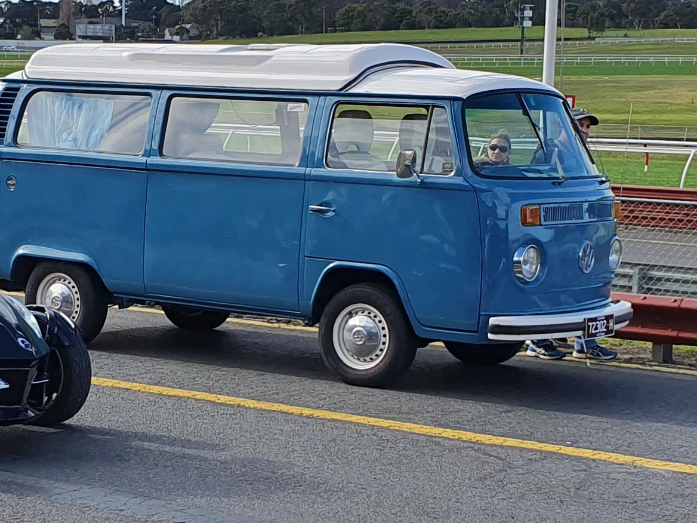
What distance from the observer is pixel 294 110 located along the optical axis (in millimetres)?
12481

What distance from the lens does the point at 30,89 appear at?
44.8ft

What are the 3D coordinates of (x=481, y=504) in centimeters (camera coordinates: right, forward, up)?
(63, 873, -115)

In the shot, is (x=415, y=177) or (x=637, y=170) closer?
(x=415, y=177)

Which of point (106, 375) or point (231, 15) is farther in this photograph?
point (231, 15)

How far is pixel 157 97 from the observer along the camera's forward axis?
42.7 ft

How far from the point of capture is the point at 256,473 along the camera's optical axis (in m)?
9.25

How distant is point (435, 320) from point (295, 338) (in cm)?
270

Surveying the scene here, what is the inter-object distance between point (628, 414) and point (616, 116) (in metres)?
60.1

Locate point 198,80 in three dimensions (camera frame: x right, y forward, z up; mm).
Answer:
(-1041, 12807, 1245)

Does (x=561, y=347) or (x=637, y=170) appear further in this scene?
(x=637, y=170)

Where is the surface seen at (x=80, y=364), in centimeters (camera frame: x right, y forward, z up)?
(-147, 1005, -56)

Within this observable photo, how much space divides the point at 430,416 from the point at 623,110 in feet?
214

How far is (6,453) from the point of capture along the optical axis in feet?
31.5

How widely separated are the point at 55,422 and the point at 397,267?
9.08 feet

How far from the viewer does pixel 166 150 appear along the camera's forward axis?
12896mm

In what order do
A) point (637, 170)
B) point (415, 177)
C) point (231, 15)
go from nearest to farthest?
point (415, 177)
point (637, 170)
point (231, 15)

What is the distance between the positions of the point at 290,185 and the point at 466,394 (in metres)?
1.84

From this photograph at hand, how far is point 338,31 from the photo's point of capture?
234 feet

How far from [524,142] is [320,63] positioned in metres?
1.48

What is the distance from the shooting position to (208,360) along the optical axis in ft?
42.8

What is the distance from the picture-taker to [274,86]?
41.0ft

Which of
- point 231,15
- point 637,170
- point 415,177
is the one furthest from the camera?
point 231,15
